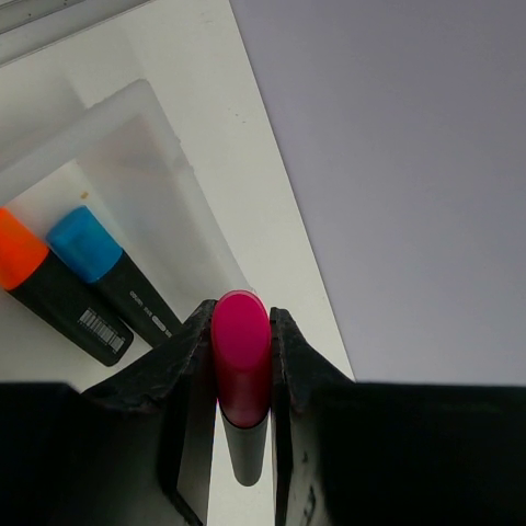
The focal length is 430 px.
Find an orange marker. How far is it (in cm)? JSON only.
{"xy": [18, 263], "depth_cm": 19.3}
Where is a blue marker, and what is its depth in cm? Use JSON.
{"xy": [99, 259], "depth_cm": 22.3}
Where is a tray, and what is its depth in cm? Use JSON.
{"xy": [99, 115], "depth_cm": 15.0}
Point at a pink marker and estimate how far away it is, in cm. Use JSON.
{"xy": [241, 362], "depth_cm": 9.4}
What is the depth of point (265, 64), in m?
0.296
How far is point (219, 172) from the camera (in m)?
0.300
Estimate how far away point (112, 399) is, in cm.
6.6
